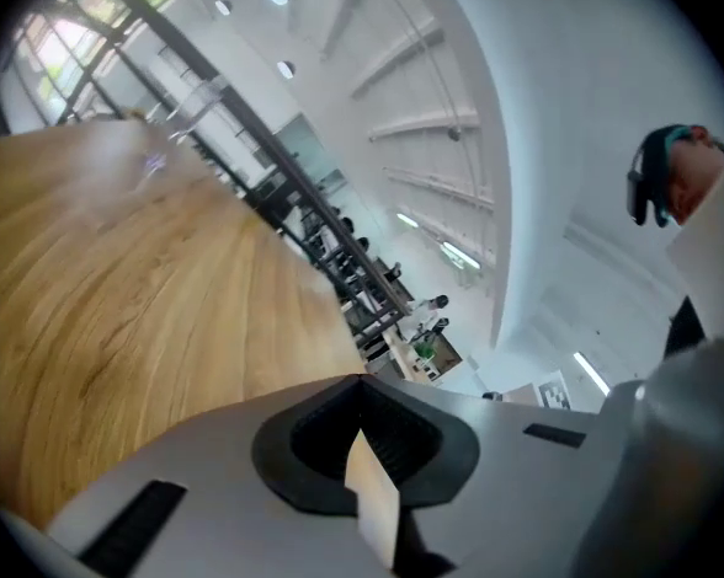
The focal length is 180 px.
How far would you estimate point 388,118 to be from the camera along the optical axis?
3212 mm

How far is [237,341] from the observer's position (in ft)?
0.822

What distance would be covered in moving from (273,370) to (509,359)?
417.9 centimetres

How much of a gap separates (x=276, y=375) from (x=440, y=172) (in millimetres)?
4345

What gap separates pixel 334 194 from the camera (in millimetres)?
5243

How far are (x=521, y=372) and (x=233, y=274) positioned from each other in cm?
430.3

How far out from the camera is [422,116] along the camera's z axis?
248.4cm

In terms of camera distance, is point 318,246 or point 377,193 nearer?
point 318,246

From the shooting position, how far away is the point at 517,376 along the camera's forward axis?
267.9 cm

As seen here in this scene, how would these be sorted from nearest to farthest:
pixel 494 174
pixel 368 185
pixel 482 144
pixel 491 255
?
pixel 494 174
pixel 482 144
pixel 491 255
pixel 368 185

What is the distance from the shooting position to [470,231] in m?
3.643

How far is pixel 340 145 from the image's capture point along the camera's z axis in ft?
13.745

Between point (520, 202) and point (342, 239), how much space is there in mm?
1396

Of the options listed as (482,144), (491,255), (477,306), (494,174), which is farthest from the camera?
(477,306)

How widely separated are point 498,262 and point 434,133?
2622mm

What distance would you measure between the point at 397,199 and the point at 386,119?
8.490ft

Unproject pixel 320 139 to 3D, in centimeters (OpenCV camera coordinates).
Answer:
(-107.1, -386.4, 393.6)

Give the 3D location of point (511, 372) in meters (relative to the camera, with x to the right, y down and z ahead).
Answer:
(2.814, 1.592, 2.790)

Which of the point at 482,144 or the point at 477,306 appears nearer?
the point at 482,144

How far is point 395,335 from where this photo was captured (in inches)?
70.02

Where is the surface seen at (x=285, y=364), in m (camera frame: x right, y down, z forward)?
(-0.139, 0.138, 0.309)

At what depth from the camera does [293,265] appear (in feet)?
2.132

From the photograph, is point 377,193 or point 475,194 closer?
point 475,194
